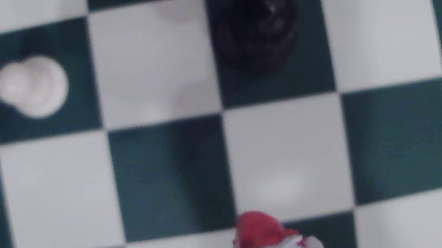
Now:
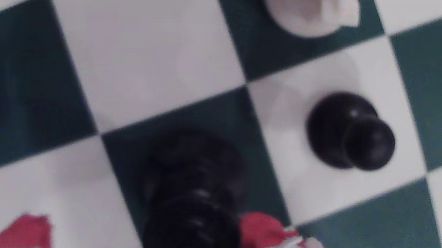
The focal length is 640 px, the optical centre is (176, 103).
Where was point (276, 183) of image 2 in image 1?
out of view
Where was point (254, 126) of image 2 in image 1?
out of view
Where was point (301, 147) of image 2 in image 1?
out of view
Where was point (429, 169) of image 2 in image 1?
out of view
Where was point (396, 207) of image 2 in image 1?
out of view
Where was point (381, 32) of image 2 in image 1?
out of view
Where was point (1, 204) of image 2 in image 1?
out of view
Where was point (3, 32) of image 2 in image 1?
out of view
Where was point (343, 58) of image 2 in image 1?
out of view
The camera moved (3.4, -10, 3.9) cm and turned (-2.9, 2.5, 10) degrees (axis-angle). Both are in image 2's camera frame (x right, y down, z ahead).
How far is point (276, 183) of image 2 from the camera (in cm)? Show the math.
Same point in image 1: out of view, so can't triangulate
Depth ≈ 15.3 cm
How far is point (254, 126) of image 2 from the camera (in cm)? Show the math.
Same point in image 1: out of view, so can't triangulate
Depth ≈ 15.2 cm
